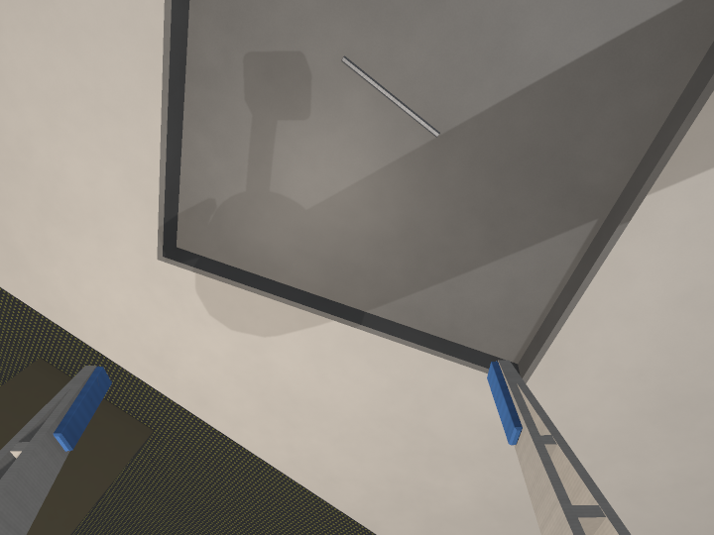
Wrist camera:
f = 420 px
- line length the point at (708, 49) to the tray at (403, 198): 182 mm.
- the tray at (403, 198) behind the point at (434, 50) (depth): 44 mm.
- the point at (553, 351) distance from the point at (283, 524): 2304 mm.
- camera depth of the point at (283, 524): 2166 mm.
- more remote of the point at (708, 49) and the point at (436, 472): The point at (436, 472).
